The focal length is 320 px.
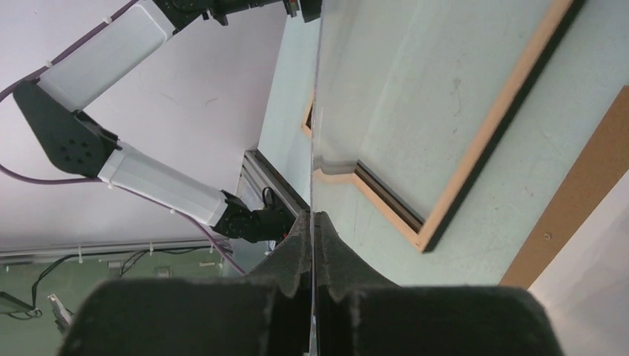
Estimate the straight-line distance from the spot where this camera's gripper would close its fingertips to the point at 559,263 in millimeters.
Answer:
226

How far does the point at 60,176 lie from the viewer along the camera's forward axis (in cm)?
70.3

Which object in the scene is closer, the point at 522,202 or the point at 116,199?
the point at 522,202

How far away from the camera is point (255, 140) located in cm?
89.3

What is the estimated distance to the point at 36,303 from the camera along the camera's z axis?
78.1cm

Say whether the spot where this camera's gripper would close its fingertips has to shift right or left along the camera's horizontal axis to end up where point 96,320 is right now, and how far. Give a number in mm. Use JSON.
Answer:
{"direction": "left", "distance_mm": 20}

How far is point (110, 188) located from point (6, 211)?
0.200m

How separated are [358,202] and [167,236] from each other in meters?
0.659

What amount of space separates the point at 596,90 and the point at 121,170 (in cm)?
53.7

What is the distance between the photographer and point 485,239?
30.7cm

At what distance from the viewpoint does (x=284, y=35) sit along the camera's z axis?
718mm

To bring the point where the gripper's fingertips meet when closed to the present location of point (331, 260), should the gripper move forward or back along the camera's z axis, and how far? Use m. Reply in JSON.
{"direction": "back", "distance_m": 0.064}

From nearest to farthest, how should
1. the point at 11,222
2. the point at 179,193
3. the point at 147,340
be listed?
1. the point at 147,340
2. the point at 179,193
3. the point at 11,222

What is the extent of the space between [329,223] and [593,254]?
0.762 ft

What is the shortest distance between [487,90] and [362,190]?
19.3 centimetres

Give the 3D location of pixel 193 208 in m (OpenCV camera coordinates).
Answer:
(-0.202, 0.050, 0.522)

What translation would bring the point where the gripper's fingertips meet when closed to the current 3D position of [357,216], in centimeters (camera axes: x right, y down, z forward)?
(6.1, 3.9, 32.2)

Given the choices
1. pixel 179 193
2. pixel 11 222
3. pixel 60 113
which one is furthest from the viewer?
pixel 11 222

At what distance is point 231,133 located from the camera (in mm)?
852

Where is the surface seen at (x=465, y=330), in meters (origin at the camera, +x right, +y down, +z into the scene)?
(0.014, 0.014, 0.030)

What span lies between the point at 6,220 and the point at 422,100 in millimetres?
893

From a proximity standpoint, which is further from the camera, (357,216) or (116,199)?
(116,199)

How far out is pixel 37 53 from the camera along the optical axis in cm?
60.4

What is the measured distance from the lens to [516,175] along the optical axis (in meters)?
0.287

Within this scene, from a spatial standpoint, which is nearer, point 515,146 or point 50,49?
point 515,146

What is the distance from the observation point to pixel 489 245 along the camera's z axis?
11.92 inches

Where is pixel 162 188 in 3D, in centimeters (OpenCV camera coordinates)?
(-23.8, 1.5, 48.9)
